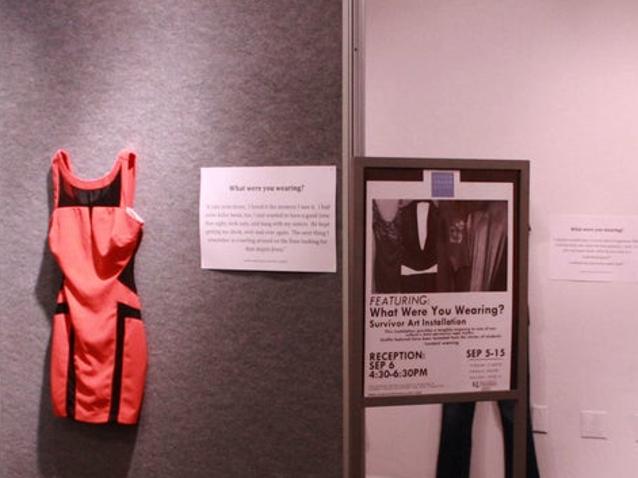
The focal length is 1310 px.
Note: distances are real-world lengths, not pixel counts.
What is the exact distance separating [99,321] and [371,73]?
288cm

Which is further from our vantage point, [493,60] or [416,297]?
[493,60]

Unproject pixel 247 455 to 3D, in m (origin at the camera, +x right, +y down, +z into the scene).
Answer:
(-0.21, 0.62, 3.74)

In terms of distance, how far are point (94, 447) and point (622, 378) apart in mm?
2743

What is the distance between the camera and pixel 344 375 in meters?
3.55

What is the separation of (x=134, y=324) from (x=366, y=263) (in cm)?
90

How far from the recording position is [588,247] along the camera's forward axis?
5890mm

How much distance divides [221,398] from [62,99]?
106 centimetres

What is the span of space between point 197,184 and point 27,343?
0.81 metres

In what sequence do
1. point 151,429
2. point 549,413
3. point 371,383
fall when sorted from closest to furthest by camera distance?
point 371,383 < point 151,429 < point 549,413

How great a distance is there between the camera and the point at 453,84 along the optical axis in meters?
6.21

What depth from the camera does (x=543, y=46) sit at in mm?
5972

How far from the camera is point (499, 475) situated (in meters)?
6.07

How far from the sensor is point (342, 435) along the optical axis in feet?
11.9

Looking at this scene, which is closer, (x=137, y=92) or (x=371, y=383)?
(x=371, y=383)

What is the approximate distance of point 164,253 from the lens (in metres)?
3.87

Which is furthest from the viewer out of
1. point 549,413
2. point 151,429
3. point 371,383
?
point 549,413

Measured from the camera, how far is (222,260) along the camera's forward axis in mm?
3757

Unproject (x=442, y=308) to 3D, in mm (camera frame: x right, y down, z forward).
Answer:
(317, 177, 3340)

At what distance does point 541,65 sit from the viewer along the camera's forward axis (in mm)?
5987

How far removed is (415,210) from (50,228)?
4.20ft

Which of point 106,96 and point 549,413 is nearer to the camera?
point 106,96

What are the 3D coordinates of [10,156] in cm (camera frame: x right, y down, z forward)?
(-98, -26, 416)
